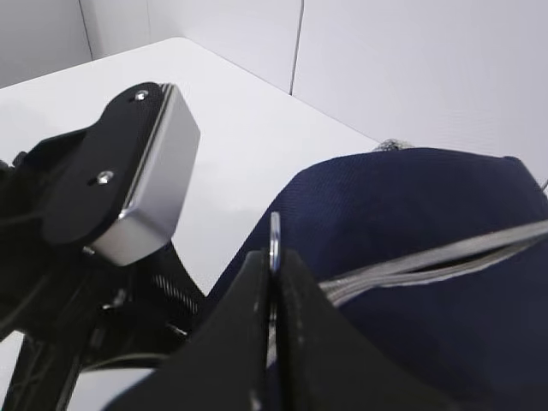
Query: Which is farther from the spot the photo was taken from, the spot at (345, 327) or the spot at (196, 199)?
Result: The spot at (196, 199)
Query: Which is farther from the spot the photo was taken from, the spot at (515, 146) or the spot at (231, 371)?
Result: The spot at (515, 146)
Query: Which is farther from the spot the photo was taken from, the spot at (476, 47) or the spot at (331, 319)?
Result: The spot at (476, 47)
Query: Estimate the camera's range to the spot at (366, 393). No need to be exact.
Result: 0.06 m
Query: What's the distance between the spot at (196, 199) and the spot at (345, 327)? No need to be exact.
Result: 0.47 m
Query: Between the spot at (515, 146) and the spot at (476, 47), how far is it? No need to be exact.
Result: 0.13 m
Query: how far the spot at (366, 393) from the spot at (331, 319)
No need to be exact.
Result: 0.02 m
